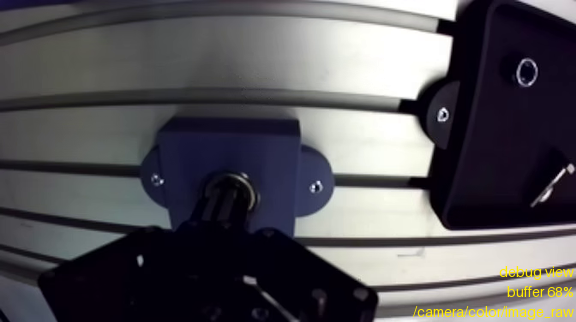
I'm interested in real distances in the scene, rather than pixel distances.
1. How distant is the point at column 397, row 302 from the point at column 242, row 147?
20 centimetres
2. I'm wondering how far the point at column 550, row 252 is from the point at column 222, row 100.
33 centimetres
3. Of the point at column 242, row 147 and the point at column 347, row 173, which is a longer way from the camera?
the point at column 347, row 173
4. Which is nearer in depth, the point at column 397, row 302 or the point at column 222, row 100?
the point at column 222, row 100
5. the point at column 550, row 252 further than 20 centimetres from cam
yes
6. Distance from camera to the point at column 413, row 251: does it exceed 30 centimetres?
no
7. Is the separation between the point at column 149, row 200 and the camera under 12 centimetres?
no
